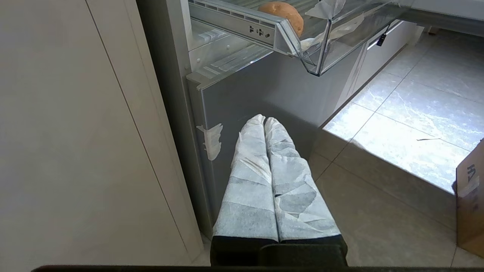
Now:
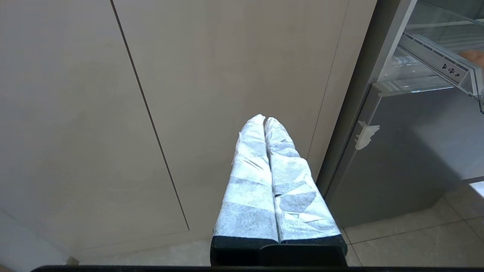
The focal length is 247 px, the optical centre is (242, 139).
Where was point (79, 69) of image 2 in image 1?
out of view
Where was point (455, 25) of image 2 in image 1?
out of view
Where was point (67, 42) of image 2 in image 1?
out of view
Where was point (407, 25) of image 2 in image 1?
out of view
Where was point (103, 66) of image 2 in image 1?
out of view
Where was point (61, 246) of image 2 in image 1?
out of view
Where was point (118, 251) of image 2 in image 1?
out of view
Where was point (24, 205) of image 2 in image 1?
out of view
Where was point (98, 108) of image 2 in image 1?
out of view
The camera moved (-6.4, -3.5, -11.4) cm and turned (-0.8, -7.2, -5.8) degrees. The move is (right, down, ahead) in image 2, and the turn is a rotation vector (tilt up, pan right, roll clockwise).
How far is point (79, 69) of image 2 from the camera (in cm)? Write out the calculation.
Match in image 1: out of view, so can't triangulate
Depth by eye ≈ 54.5 cm
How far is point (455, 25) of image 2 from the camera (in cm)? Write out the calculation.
Match in image 1: out of view, so can't triangulate
Depth by eye ≈ 61.9 cm
